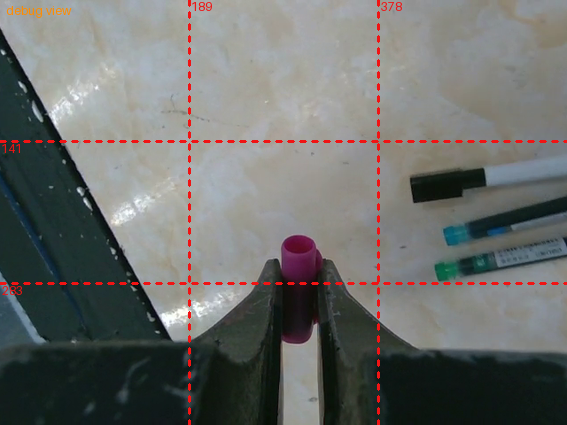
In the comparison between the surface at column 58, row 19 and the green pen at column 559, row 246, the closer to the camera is the green pen at column 559, row 246.
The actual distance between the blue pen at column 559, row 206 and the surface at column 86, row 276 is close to 0.30 meters.
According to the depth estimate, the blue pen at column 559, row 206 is 0.16 meters from the camera.
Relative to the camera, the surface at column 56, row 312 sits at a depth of 0.31 meters.
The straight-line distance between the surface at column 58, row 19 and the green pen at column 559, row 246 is 0.30 meters.
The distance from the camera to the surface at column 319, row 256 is 0.13 meters.
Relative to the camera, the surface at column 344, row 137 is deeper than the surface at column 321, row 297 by 0.09 meters.
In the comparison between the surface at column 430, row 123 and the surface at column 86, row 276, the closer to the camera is the surface at column 430, row 123.
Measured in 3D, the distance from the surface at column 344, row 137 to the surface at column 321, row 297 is 0.11 meters.
